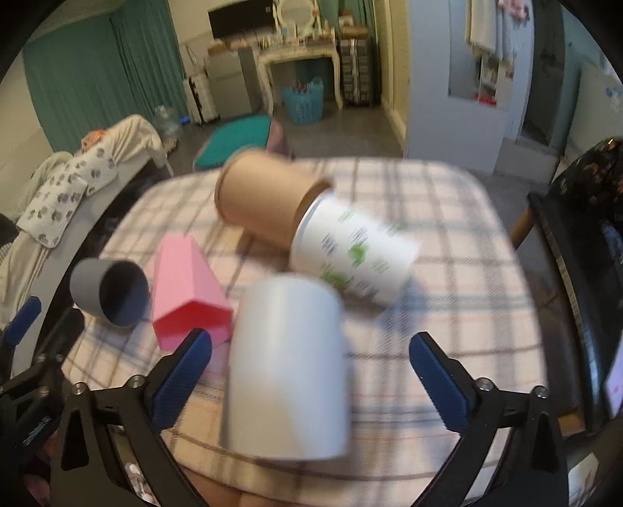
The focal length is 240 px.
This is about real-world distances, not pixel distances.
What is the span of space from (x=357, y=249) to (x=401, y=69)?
1600mm

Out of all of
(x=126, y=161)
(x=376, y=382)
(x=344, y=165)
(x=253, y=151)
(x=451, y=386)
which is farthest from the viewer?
(x=126, y=161)

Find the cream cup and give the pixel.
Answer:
(286, 367)

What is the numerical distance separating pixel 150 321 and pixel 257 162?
198 millimetres

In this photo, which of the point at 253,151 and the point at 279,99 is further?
the point at 279,99

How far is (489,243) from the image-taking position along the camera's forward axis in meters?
0.21

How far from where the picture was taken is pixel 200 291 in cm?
15.9

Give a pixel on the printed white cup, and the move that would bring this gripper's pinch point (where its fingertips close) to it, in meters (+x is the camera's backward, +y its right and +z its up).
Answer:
[352, 254], offset (-0.031, 0.027, 0.042)

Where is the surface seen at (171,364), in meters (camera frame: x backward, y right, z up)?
(-0.074, -0.053, -0.039)

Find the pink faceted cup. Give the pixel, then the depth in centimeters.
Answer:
(187, 289), 15.3 centimeters

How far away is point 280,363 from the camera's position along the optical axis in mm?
111

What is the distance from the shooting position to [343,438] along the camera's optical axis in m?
0.10

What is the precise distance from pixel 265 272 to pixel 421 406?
18.0cm

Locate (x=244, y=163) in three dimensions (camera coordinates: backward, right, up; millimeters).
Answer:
(-204, -62, 92)

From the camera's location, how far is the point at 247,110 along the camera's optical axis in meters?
2.18

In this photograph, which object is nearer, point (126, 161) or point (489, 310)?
point (489, 310)

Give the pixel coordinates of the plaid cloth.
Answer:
(448,218)

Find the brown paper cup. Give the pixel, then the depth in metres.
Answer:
[265,203], 0.193 metres

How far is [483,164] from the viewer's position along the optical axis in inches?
43.85

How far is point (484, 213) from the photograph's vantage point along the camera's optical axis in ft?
0.79

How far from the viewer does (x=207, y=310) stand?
0.519 feet

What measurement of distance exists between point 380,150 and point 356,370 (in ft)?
4.95
